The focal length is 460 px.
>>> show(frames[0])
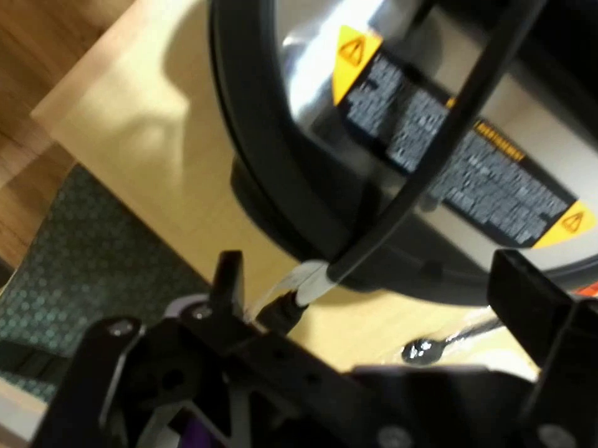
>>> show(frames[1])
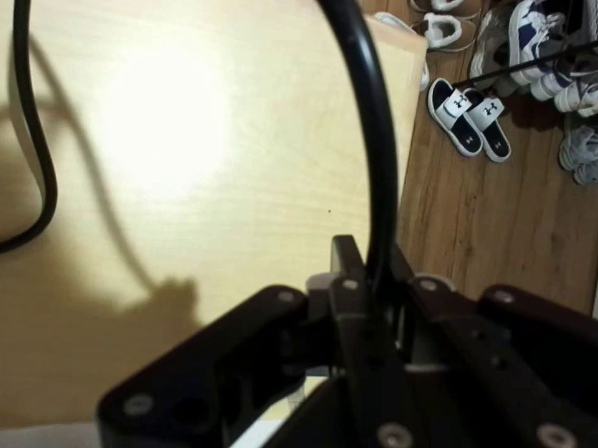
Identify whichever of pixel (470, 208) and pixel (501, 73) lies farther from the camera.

pixel (470, 208)

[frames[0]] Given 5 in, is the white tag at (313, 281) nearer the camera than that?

no

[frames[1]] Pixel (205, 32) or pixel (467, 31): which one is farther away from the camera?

pixel (467, 31)

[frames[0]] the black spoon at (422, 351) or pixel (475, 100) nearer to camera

pixel (475, 100)

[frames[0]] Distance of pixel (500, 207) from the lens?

7.8 in

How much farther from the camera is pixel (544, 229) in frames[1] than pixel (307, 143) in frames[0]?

66.1 in

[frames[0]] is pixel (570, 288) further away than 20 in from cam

no

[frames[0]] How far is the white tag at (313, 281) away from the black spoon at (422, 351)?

13.7 in

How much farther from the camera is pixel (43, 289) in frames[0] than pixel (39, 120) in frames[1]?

18.5 in

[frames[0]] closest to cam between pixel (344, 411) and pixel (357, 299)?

pixel (344, 411)

